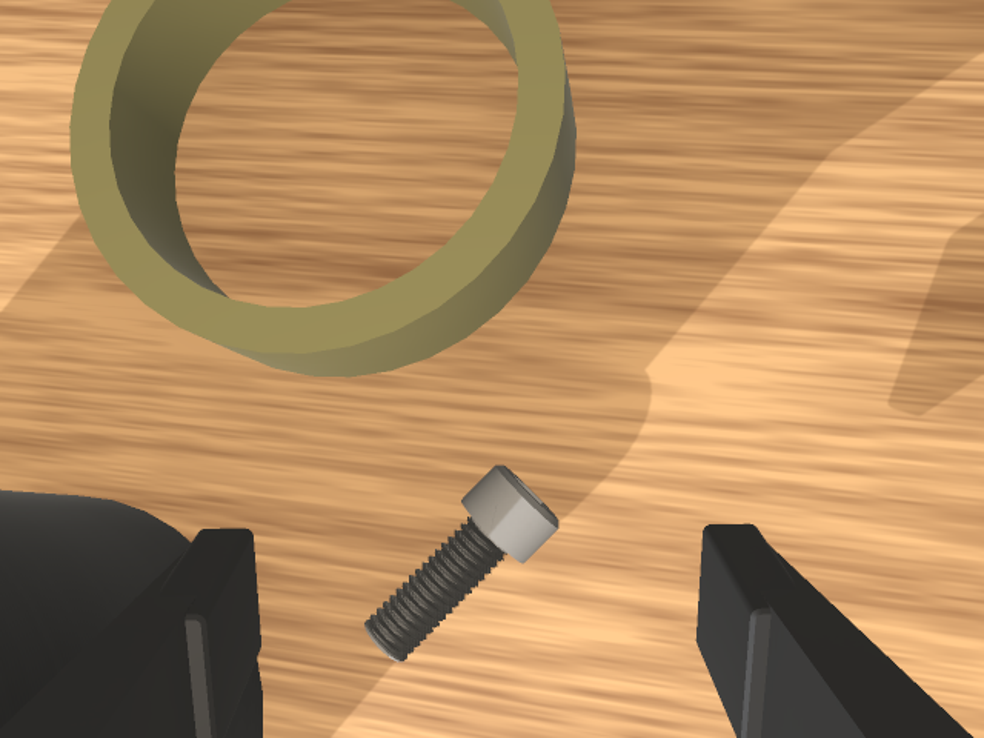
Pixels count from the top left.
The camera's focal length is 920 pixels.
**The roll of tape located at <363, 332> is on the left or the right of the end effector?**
left

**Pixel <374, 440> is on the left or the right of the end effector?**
left

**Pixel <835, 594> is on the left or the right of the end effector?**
right

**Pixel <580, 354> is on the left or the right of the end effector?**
right

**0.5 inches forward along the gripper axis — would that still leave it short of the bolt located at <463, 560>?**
yes

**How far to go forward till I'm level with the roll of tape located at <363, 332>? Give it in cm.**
3.1

